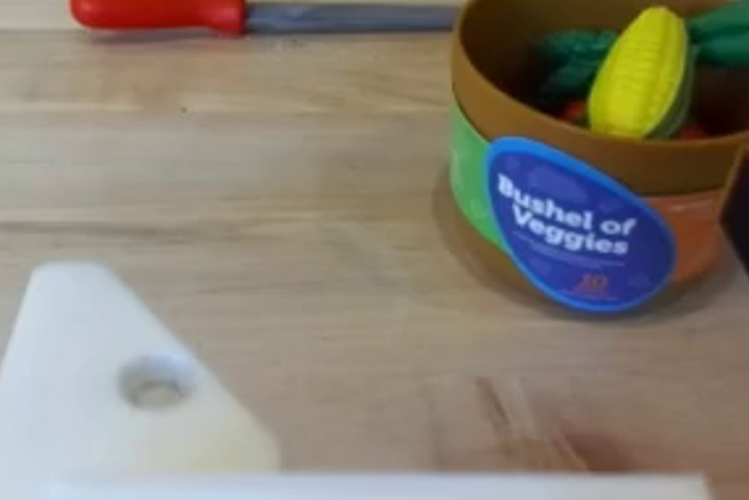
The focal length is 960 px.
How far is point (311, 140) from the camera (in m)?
0.501
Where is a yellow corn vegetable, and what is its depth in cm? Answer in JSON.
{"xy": [642, 67], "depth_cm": 36.4}
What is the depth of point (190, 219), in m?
0.448
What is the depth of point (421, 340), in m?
0.389
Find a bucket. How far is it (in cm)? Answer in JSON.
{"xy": [597, 217], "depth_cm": 35.6}
